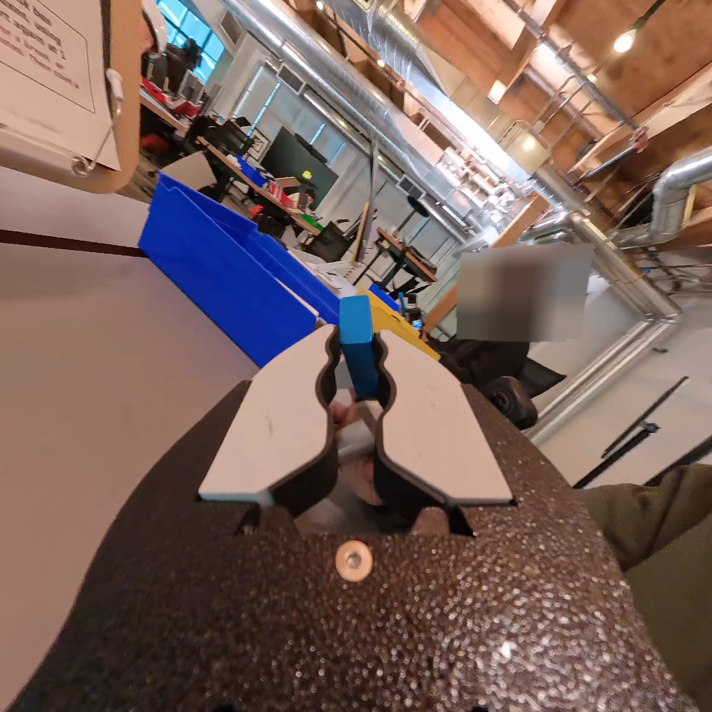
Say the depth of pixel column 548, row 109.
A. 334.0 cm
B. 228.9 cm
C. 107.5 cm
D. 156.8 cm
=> A
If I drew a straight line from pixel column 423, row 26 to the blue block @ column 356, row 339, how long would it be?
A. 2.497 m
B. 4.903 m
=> B
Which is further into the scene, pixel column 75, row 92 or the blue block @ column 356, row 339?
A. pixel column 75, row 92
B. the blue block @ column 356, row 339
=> A
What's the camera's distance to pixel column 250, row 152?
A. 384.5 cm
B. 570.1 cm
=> A
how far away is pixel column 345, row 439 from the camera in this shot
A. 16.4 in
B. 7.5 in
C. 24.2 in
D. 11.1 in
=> B
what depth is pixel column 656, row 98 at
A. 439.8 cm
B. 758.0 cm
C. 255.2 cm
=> C
